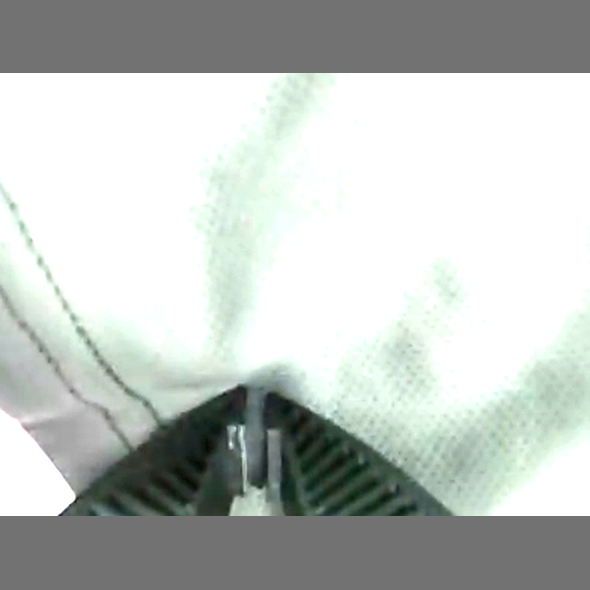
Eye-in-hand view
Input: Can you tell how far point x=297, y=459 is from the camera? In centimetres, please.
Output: 13.0 centimeters.
